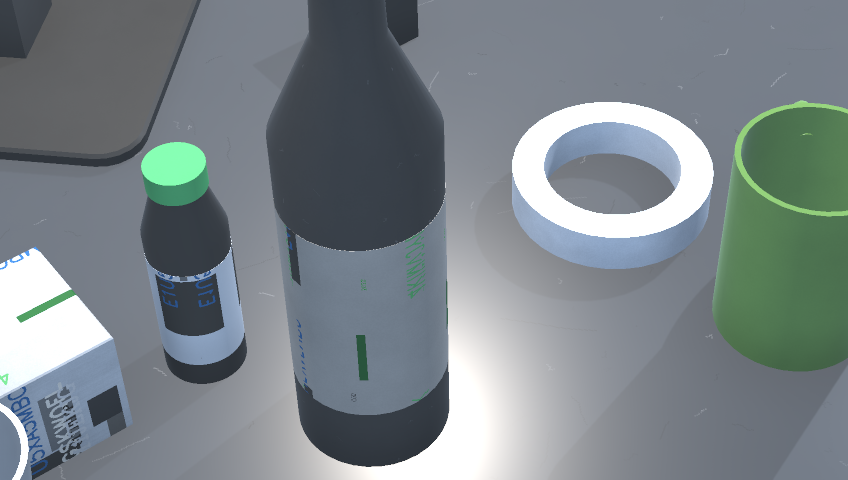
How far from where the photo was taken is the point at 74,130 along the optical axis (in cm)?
98.7

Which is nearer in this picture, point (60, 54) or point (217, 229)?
point (217, 229)

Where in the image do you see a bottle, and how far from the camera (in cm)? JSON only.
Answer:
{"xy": [191, 266], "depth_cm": 80.0}

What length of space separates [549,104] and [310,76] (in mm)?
353

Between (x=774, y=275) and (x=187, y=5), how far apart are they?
441mm

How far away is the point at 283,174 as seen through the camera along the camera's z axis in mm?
702

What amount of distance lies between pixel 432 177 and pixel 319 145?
5.4cm

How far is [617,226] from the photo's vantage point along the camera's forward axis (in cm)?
90.0

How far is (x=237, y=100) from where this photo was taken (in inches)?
40.09

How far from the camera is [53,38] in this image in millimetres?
1049

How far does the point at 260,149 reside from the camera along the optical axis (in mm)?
986

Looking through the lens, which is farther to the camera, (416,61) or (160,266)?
(416,61)

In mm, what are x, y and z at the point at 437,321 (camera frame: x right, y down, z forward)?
(6, 38, 775)

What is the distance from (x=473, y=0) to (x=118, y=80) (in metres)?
0.233

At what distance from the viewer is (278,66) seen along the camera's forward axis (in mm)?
1040

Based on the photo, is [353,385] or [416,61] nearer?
[353,385]

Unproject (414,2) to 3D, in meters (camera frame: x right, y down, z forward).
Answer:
(-0.006, -0.146, 1.035)

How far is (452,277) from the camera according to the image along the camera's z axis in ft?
2.985
